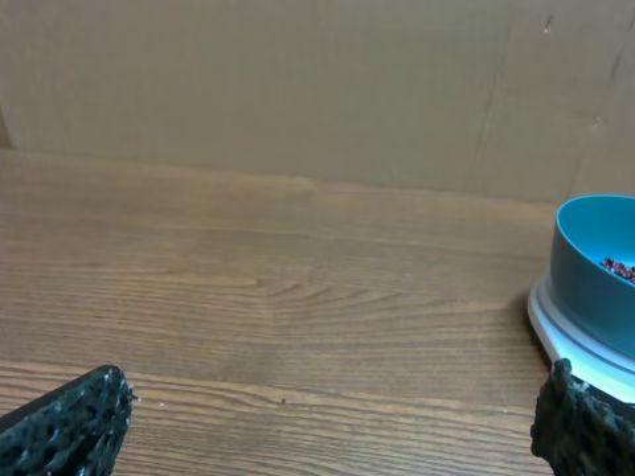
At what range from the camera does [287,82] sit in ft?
1.82

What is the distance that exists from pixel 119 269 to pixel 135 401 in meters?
0.16

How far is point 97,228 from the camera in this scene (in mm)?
466

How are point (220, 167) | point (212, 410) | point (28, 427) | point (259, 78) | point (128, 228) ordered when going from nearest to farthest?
point (28, 427) → point (212, 410) → point (128, 228) → point (259, 78) → point (220, 167)

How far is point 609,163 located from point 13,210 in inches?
29.43

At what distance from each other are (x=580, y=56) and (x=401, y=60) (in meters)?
0.22

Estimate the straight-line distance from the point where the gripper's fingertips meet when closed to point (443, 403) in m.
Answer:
0.23

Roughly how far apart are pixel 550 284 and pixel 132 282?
14.08 inches

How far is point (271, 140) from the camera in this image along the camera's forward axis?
59.5 centimetres

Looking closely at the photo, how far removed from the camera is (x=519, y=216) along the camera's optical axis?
54.9 cm

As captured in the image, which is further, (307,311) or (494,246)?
(494,246)

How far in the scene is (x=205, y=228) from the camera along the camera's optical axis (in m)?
0.48

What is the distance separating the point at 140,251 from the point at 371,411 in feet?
0.90

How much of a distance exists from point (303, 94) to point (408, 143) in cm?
15.4

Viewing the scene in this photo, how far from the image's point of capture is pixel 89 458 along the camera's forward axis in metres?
0.09

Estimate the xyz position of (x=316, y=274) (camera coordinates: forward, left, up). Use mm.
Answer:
(414, 0, -35)

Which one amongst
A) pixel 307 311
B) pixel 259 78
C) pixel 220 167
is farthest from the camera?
pixel 220 167

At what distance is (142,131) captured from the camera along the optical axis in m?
0.60

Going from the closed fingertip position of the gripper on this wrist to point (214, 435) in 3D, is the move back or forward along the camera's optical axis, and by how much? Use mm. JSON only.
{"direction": "forward", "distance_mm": 169}

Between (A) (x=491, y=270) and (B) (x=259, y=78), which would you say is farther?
(B) (x=259, y=78)

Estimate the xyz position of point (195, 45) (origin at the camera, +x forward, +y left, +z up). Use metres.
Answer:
(0.543, 0.152, 0.240)

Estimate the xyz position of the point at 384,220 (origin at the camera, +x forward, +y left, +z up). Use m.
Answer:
(0.517, -0.081, 0.022)

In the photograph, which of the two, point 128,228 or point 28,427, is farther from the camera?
point 128,228

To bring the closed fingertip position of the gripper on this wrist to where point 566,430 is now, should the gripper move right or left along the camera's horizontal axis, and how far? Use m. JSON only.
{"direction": "right", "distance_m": 0.045}

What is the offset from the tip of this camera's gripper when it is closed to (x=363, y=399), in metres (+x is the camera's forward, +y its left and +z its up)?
(0.195, -0.027, -0.076)

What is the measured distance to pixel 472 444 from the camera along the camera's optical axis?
10.37 inches

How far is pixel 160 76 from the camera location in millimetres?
565
